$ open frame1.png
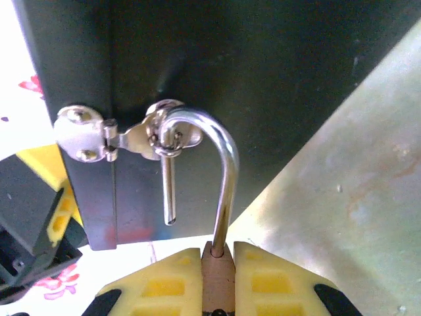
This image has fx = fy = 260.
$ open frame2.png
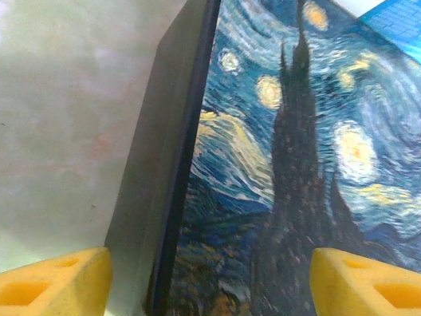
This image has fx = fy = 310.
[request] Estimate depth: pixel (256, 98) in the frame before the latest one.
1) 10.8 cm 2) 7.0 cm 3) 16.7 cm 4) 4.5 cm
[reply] 2)
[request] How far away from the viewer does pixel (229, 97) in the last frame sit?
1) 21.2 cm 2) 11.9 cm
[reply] 2)
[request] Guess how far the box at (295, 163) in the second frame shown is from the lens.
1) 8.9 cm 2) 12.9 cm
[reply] 2)
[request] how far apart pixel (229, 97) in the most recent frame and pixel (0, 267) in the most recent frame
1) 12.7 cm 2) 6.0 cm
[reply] 1)
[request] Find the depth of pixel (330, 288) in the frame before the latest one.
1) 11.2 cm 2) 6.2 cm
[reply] 2)
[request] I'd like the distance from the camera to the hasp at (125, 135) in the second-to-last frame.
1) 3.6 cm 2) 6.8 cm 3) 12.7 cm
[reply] 2)
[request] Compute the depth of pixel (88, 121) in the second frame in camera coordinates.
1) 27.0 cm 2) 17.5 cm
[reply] 2)
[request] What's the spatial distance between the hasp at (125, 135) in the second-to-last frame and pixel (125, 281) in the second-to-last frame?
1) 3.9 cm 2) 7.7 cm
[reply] 1)
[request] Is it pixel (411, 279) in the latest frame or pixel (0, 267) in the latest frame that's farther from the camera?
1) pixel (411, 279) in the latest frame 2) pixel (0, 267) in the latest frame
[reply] 2)
